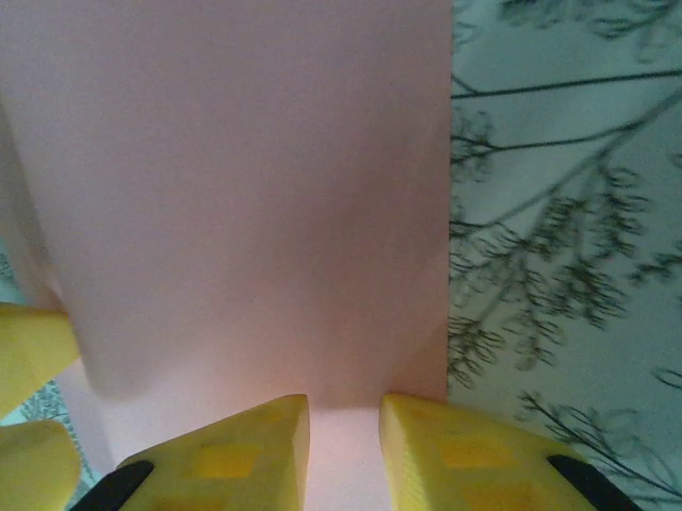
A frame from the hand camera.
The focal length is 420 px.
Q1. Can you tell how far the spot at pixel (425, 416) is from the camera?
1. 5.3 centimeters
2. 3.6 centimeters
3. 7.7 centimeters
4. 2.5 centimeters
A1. 3

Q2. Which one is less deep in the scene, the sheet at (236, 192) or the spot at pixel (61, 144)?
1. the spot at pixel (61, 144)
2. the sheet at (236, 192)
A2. 2

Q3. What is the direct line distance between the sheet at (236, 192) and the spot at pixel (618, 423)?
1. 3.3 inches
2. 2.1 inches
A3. 1

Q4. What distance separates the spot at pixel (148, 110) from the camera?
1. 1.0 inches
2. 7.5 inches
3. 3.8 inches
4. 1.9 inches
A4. 3

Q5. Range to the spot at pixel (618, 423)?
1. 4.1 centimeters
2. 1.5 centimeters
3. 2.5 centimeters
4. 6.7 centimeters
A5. 4

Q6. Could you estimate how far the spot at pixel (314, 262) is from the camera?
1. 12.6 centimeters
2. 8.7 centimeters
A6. 2

